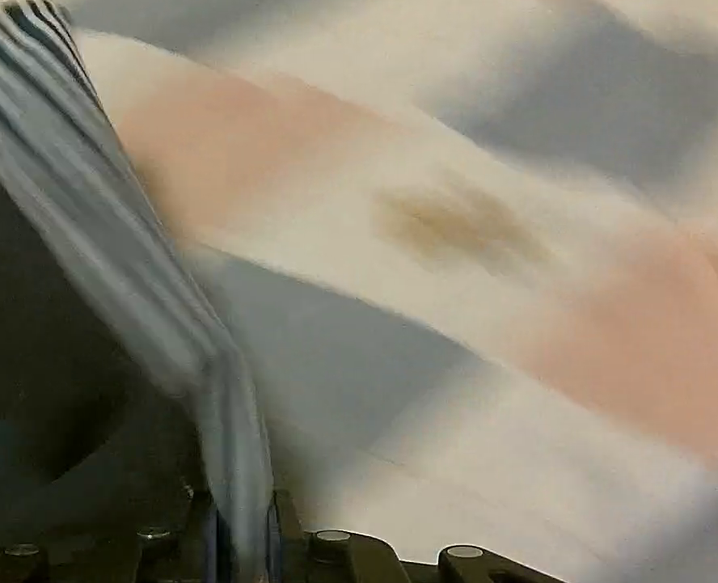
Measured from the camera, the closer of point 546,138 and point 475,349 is point 475,349.
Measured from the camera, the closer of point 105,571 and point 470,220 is point 105,571.
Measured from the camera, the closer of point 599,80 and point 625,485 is point 625,485.
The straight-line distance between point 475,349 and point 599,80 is 18.5 centimetres.
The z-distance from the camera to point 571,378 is 27.0 centimetres.
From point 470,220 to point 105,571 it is 24.4 centimetres.
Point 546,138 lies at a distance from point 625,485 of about 18.1 centimetres.
